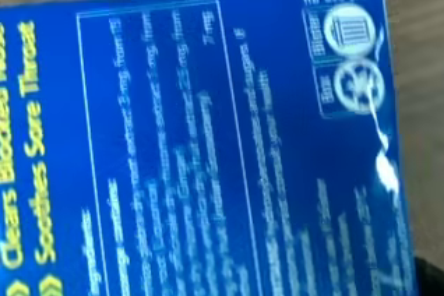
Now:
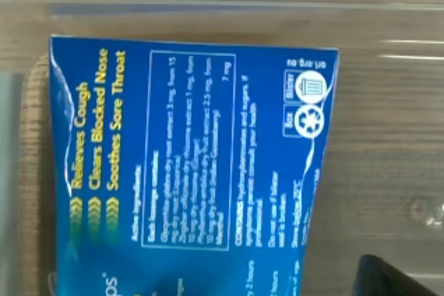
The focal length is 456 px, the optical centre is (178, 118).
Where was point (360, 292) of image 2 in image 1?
on the gripper
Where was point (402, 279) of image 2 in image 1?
on the gripper
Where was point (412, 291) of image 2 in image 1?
on the gripper
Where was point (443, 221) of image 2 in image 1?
out of view
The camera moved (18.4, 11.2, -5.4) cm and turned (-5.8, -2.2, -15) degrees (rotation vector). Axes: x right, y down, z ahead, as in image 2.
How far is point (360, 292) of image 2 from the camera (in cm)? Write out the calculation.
Same point in image 1: it moves with the camera, so can't triangulate
Depth by eye ≈ 9.3 cm
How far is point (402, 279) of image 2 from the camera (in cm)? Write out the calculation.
Same point in image 1: it moves with the camera, so can't triangulate
Depth by eye ≈ 7.9 cm
